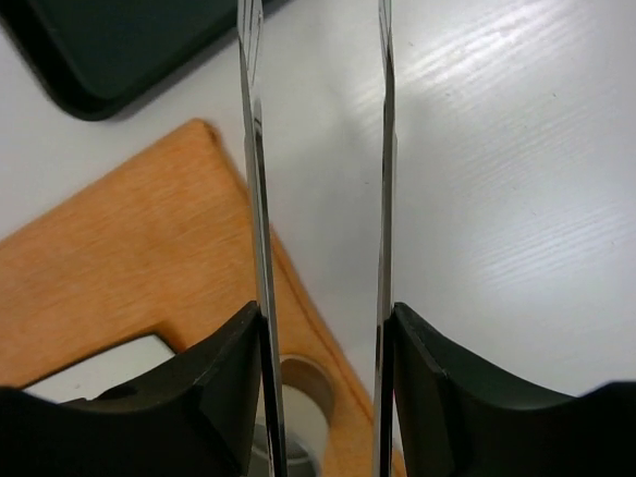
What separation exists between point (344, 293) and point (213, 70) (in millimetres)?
180

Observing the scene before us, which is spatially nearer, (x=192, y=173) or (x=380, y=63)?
(x=380, y=63)

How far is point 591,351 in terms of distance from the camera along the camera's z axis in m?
0.291

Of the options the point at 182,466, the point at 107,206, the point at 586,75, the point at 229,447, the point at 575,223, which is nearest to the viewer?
the point at 182,466

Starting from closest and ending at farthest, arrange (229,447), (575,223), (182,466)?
1. (182,466)
2. (229,447)
3. (575,223)

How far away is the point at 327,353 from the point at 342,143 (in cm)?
15.5

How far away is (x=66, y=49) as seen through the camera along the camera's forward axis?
0.309m

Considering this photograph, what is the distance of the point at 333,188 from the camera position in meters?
0.297

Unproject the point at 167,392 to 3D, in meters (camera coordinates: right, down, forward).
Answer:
(-0.026, 0.026, 0.073)

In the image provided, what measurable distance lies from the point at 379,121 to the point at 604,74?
0.438 feet

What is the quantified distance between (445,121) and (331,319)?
0.537 feet

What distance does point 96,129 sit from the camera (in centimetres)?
32.0

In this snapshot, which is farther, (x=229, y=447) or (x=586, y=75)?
(x=586, y=75)

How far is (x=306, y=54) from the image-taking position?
27.5cm

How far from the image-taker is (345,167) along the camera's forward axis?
0.291 m

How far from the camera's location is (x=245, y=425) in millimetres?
111

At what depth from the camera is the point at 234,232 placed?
304mm

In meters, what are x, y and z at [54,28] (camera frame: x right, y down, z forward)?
(-0.184, -0.147, 0.307)

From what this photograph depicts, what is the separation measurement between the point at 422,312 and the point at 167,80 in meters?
0.243

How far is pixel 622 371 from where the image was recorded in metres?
0.291

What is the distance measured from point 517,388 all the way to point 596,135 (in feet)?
0.796

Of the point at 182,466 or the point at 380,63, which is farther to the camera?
the point at 380,63

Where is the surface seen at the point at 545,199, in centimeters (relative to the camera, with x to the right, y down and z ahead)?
(14.6, -2.5, 26.9)
